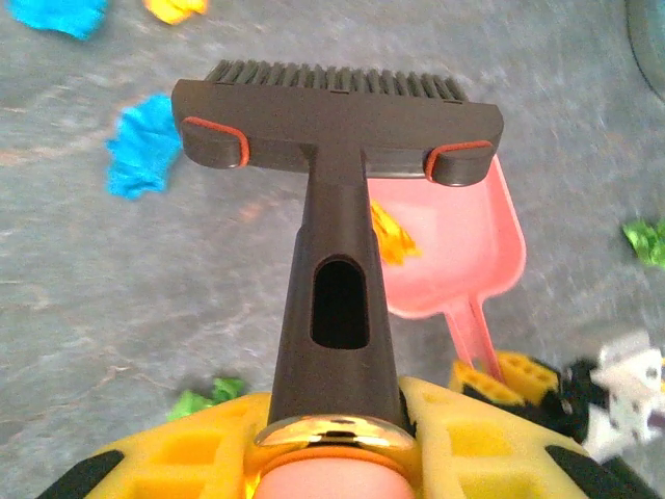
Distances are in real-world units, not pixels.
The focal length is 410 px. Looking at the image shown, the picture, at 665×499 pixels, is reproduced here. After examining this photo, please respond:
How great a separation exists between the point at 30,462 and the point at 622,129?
0.585m

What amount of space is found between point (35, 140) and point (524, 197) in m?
0.396

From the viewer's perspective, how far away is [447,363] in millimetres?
368

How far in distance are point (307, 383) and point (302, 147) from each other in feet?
0.318

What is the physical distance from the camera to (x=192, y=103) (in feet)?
0.514

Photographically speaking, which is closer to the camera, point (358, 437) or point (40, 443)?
point (358, 437)

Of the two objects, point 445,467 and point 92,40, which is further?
point 92,40

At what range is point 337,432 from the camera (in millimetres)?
61

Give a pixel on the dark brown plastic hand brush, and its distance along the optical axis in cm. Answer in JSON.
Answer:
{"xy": [335, 115], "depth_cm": 15.4}

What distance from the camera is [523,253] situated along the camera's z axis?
33.1 cm

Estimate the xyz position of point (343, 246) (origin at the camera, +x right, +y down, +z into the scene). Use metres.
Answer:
(0.004, -0.001, 0.096)

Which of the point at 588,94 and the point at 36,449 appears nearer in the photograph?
the point at 36,449

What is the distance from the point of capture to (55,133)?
10.98 inches

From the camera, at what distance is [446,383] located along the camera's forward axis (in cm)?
36.8

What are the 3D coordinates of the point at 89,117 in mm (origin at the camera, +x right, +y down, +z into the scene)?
(-166, -93, 284)

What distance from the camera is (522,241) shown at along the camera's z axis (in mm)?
333

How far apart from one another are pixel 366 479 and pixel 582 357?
20.5cm

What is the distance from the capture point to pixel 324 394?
6.6cm
